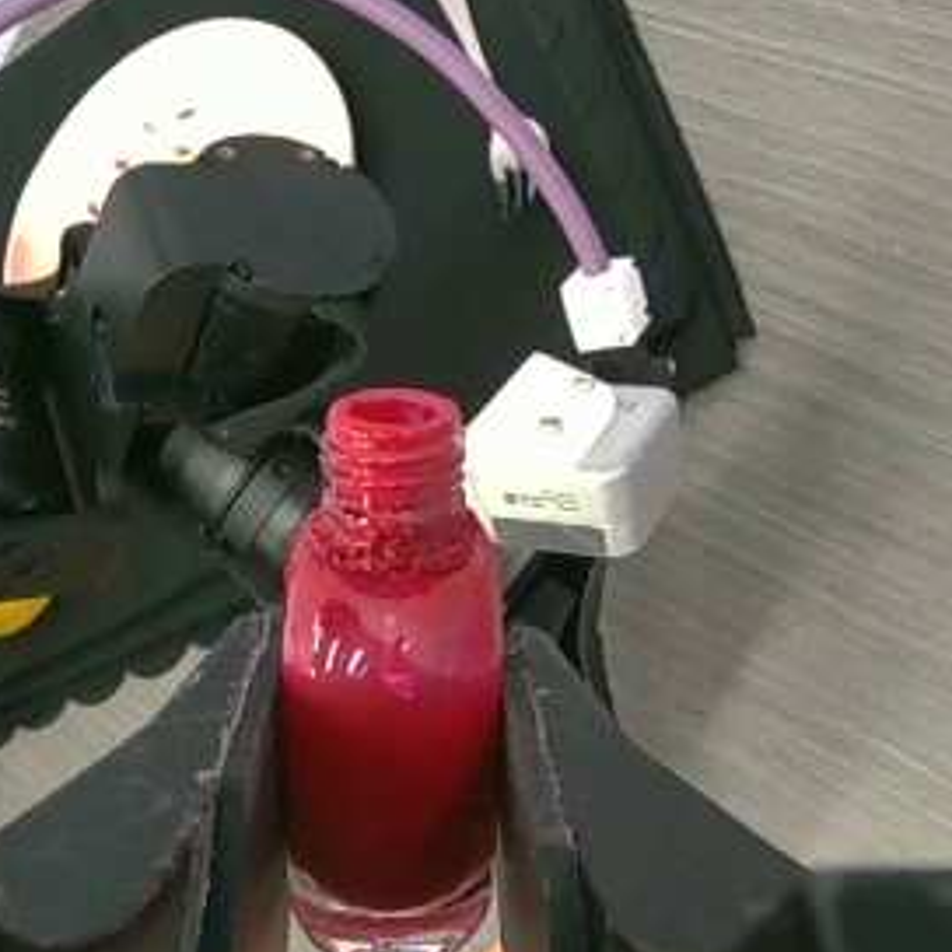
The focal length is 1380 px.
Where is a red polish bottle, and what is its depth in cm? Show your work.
Location: (397, 572)
Edge pixels: (285, 682), (498, 682)
Span in pixels = 498 - 285 = 213 px
Real span: about 1.8 cm
Depth = focal length * real span / span in pixels = 1380 * 1.8 / 213 = 11.7 cm
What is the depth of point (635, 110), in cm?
54.5
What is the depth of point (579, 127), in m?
0.554
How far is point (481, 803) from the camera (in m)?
0.125
